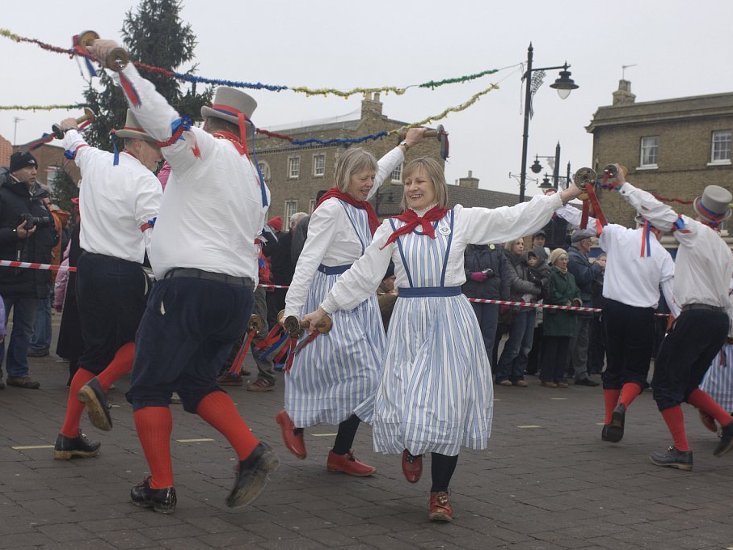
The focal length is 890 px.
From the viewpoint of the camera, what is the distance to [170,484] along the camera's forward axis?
171 inches

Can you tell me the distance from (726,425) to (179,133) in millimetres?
4910

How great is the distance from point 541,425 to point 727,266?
2424 mm

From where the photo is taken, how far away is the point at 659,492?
5.59 meters

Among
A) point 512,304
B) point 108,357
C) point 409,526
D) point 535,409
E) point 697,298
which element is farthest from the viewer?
point 512,304

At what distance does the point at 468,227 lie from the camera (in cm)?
489

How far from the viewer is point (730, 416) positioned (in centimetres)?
698

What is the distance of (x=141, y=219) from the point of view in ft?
17.4

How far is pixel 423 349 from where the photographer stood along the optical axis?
186 inches

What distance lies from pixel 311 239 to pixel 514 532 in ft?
7.04

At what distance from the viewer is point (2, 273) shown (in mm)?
8160

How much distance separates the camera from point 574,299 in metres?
12.5

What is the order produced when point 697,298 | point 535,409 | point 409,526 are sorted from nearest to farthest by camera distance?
point 409,526, point 697,298, point 535,409

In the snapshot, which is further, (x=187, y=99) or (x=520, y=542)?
(x=187, y=99)

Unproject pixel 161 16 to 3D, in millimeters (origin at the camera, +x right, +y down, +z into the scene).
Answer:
(-9497, -11947, 41003)

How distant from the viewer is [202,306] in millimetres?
4291

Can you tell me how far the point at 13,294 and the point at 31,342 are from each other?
3.00 m

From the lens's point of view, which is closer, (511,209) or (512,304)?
(511,209)

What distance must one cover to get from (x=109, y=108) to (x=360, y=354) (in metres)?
35.6

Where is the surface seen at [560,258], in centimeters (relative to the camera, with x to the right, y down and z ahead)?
(274, -23, 1260)

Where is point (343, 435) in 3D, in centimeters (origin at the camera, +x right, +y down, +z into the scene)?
(-15, 102, 563)

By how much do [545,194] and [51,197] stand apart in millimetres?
5916

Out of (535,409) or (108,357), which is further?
(535,409)
